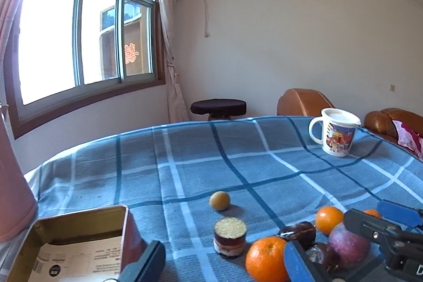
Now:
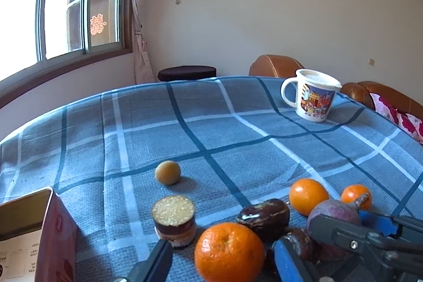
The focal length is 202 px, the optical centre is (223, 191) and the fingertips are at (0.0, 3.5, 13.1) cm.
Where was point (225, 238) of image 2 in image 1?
[270, 246]
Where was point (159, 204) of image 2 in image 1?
[219, 223]
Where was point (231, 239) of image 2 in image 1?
[274, 247]
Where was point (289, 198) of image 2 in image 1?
[316, 222]
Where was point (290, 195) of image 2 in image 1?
[316, 220]
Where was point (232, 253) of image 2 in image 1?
[274, 258]
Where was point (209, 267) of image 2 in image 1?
[257, 268]
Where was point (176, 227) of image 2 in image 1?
[233, 239]
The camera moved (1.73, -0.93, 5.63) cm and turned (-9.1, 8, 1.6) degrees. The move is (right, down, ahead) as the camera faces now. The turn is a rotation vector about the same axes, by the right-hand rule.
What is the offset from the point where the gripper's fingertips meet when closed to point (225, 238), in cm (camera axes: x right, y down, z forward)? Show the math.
Match in image 1: (270, 246)
Lens distortion: too large to triangulate
Depth ≈ 12.5 cm
Right of the camera = (x − centre x) × depth / focal length = (225 − 223) × 12.5 / 202 = 0.1 cm
Down from the camera = (y − centre y) × depth / focal length = (238 − 191) × 12.5 / 202 = 2.9 cm
Offset = (right, down, depth) − fingertips = (0.1, 2.9, 12.5) − (0.0, 3.5, 13.1) = (0.1, -0.6, -0.6) cm
Between the fingers? yes
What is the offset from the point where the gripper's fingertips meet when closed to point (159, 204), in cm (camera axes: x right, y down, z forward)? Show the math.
Match in image 1: (219, 223)
Lens distortion: too large to triangulate
Depth ≈ 15.3 cm
Right of the camera ≈ -5.0 cm
Down from the camera ≈ 1.0 cm
Offset = (right, down, depth) − fingertips = (-5.0, 1.0, 15.3) − (0.0, 3.5, 13.1) = (-5.0, -2.5, 2.2) cm
Between the fingers? no
